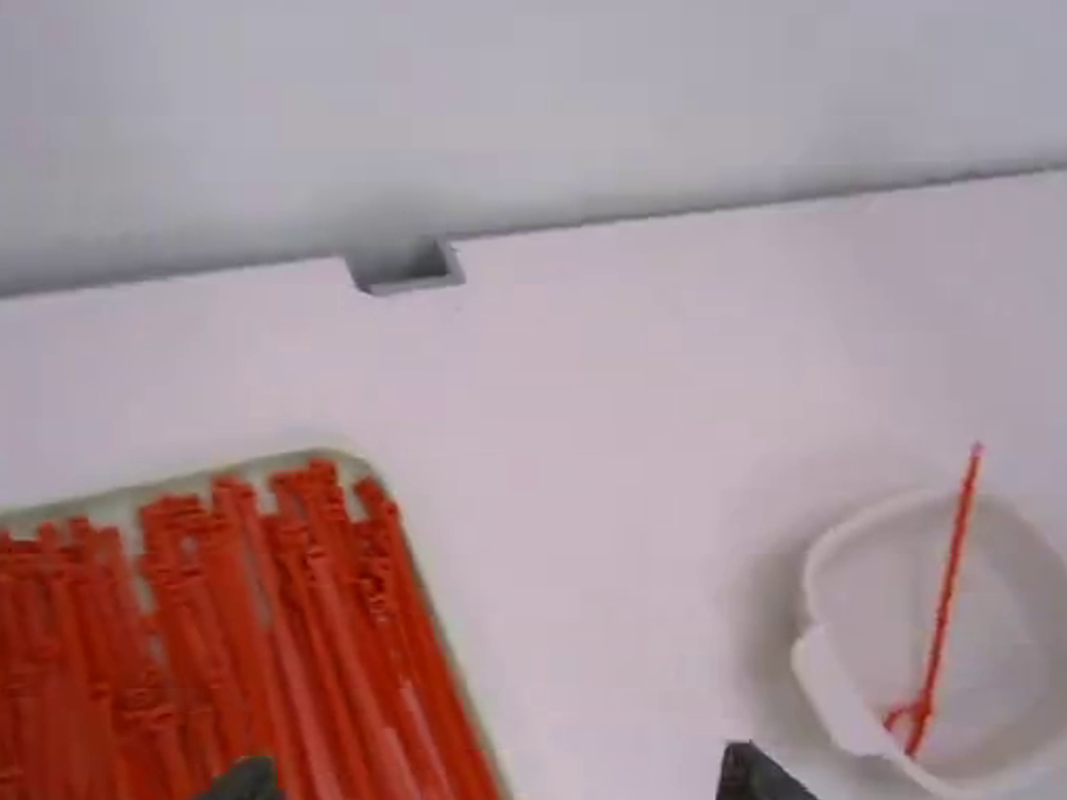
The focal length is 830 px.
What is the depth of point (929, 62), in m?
0.57
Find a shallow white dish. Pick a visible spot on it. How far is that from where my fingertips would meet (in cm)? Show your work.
Where the fingertips would meet: pixel (502, 792), depth ≈ 9.5 cm
Shallow white dish: pixel (1034, 670), depth ≈ 46.5 cm
Ahead = object depth − fingertip depth = 46.5 − 9.5 = 37.0 cm
Right of the fingertips ≈ 30.6 cm
Down from the fingertips ≈ 6.6 cm
Straight-line distance = √(ahead² + right² + down²) = √(37.0² + 30.6² + 6.6²) = 48.5 cm
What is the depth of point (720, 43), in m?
0.47
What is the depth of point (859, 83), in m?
0.56
